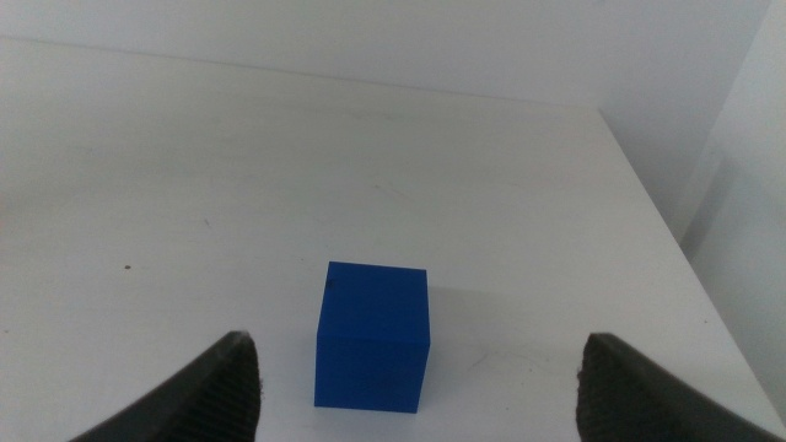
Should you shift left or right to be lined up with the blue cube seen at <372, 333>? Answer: left
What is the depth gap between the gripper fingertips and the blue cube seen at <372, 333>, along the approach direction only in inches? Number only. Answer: 4.3
